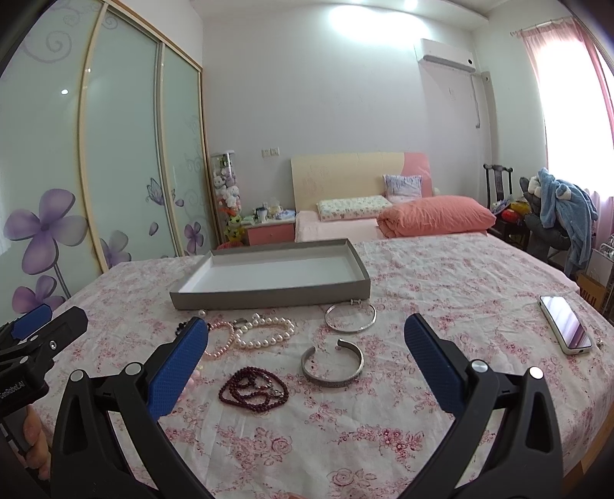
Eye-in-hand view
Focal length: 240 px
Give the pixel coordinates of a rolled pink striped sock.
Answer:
I can't answer that: there isn't a rolled pink striped sock in the photo.
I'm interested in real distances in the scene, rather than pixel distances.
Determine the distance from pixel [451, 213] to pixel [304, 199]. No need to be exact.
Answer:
1.5m.
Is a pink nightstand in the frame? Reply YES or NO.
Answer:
YES.
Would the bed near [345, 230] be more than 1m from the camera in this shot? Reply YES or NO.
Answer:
YES.
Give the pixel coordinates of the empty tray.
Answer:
[269, 296]
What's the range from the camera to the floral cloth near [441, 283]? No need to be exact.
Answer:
0.4m.
